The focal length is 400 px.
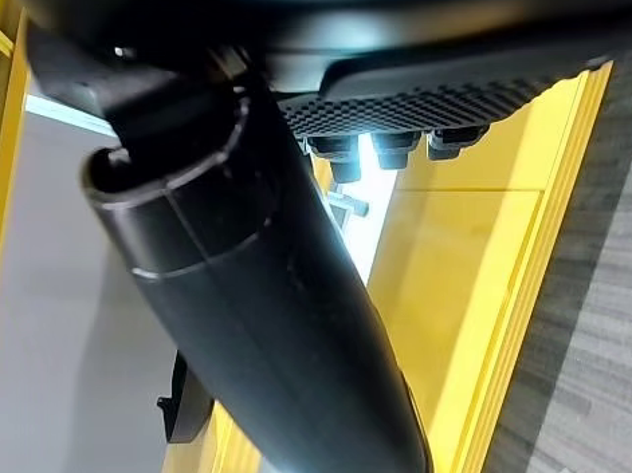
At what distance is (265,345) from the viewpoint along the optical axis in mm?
67

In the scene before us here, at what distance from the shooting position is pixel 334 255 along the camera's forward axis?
7.0cm

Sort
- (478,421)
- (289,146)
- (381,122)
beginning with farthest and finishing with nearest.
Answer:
(478,421) > (381,122) > (289,146)

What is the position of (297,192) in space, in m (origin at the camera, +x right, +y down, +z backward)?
(-0.003, -0.007, -0.066)

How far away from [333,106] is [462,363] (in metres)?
0.642

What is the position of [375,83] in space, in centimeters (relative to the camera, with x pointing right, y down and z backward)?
(0.9, -2.3, -6.3)

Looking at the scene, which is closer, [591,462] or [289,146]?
[289,146]

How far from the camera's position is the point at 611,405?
617mm

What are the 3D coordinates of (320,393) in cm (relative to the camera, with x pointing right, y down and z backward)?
(0.1, 2.9, -7.3)

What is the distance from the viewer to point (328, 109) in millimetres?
79

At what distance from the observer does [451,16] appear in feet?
0.172

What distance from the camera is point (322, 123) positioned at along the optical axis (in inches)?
3.35

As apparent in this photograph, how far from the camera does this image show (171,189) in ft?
0.184

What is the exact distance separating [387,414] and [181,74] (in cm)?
7.1

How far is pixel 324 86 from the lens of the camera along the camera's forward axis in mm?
65

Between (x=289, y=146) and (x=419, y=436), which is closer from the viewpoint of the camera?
(x=289, y=146)

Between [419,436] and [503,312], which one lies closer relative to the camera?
[419,436]

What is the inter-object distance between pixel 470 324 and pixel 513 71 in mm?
643

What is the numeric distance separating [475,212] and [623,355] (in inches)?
13.50

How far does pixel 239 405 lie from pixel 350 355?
0.90 inches

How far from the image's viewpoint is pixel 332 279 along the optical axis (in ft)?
0.227

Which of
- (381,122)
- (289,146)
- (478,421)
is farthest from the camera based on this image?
(478,421)

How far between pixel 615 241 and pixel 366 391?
0.805 m
